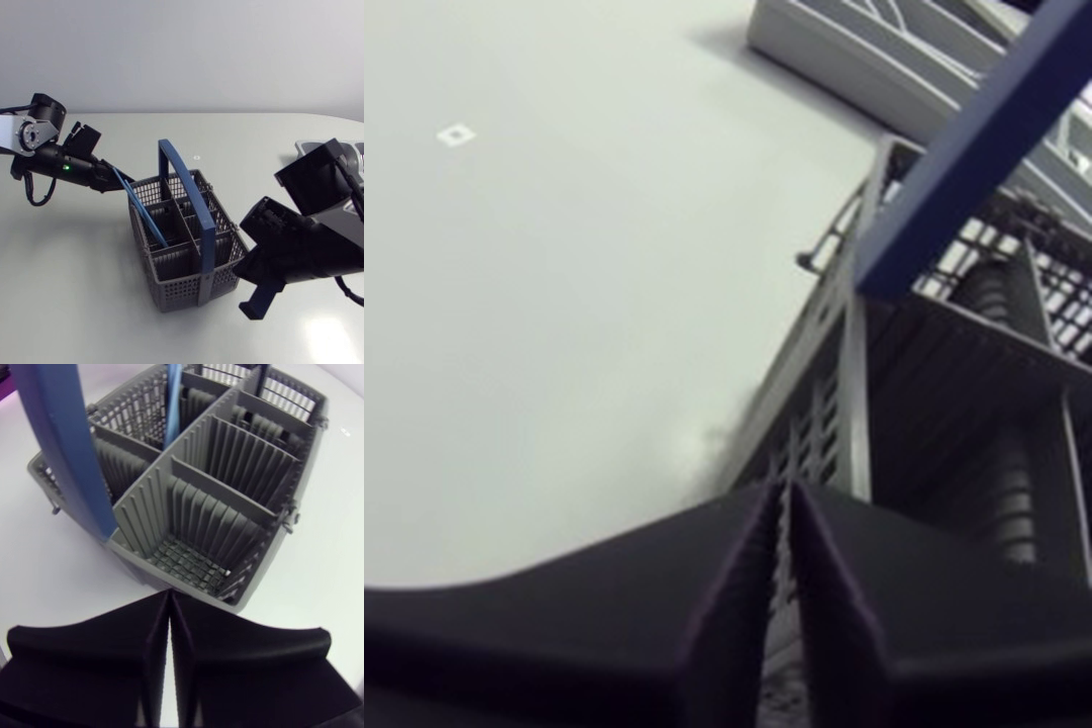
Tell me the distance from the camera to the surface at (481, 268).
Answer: 25.9 cm
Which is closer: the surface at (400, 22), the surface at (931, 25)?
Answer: the surface at (400, 22)
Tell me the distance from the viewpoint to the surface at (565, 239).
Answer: 28.5 cm
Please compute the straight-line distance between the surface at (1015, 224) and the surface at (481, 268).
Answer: 21.0 cm
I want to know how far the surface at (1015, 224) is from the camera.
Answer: 21.5 cm
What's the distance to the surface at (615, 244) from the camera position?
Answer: 29.3 cm
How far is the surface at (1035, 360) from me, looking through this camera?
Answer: 17.5 cm
